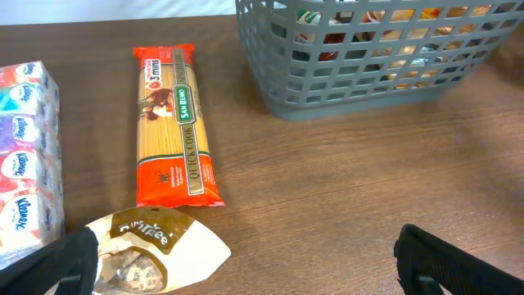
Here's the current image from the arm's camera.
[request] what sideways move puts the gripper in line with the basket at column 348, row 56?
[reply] Right: 4.1 inches.
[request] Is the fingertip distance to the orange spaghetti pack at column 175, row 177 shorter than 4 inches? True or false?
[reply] False.
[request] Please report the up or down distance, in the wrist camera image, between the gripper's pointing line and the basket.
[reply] Up: 1.2 inches.
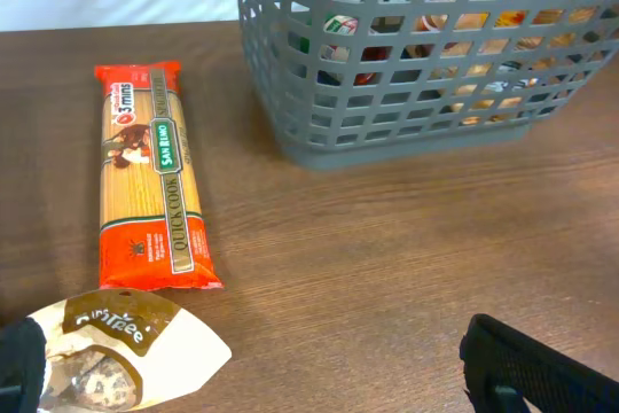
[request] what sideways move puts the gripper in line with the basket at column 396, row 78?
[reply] Right: 4.1 inches.
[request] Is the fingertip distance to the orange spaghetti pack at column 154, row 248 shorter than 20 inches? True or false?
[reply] True.
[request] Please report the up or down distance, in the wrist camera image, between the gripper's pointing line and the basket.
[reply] Up: 1.2 inches.
